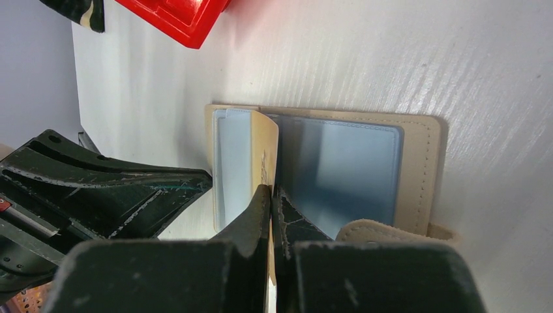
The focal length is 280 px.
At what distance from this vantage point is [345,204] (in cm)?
13.1

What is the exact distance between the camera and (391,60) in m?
0.113

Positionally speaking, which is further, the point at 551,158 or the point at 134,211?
the point at 134,211

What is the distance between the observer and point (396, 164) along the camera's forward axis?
4.39 inches

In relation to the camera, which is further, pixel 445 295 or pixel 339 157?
pixel 339 157

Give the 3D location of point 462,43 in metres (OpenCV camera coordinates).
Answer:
(0.064, -0.039, 0.095)

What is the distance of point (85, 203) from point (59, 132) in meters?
0.547

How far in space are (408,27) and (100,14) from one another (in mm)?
419

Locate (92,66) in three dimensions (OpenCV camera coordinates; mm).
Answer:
(-301, -151, 462)

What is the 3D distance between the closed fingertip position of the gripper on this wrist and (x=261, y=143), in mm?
26

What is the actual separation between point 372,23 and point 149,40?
0.244 m

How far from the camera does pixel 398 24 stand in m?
0.109

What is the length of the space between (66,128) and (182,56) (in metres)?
0.537

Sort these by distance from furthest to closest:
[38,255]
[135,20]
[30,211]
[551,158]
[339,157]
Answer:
[135,20] → [38,255] → [30,211] → [339,157] → [551,158]

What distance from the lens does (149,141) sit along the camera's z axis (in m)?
0.321

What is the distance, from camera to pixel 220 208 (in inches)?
8.30

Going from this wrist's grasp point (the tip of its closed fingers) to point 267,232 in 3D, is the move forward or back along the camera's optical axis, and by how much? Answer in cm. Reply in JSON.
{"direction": "back", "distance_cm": 6.3}

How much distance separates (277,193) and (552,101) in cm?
9.6

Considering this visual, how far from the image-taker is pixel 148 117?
31.2 centimetres

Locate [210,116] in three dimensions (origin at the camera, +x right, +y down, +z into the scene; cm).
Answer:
(-4.9, -3.1, 21.4)

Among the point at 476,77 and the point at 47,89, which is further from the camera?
the point at 47,89

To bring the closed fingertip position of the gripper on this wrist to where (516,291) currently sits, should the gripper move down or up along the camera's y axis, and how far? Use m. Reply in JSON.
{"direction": "down", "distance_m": 0.028}

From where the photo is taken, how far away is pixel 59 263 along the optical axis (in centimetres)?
17.9

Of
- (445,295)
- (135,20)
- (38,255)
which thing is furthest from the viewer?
(135,20)

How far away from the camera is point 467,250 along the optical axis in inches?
3.98

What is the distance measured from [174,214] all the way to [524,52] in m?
0.211

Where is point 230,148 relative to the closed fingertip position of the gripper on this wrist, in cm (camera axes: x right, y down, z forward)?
(-2.9, -2.3, 4.5)
